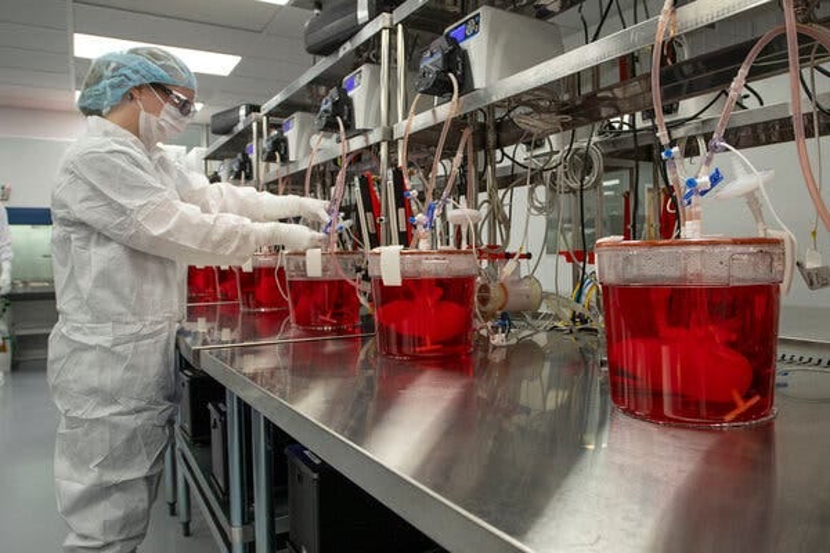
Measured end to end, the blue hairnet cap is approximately 0.3 m.
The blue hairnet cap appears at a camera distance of 2.0 m.
